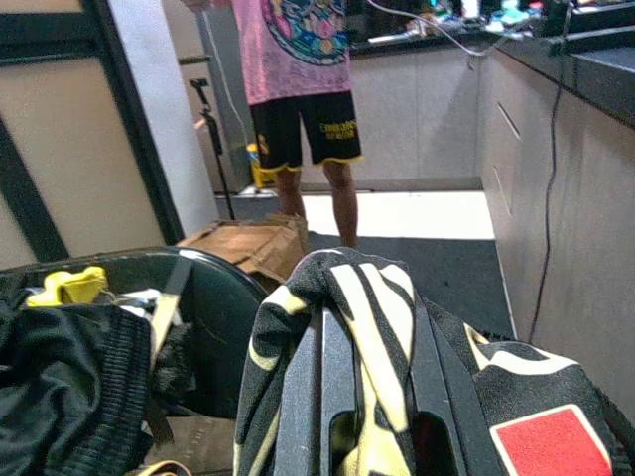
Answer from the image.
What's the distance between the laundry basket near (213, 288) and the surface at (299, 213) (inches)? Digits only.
42.3
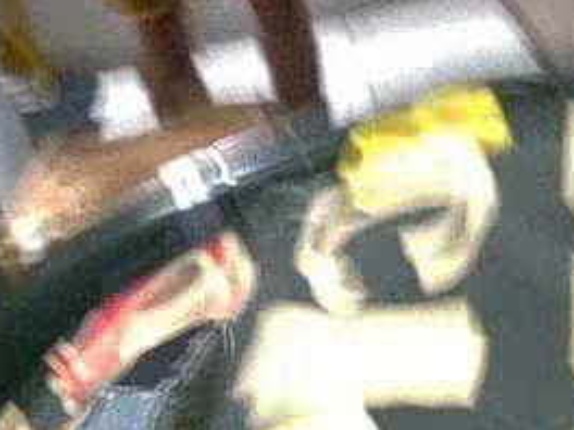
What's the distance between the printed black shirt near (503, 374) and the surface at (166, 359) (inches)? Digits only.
2.5
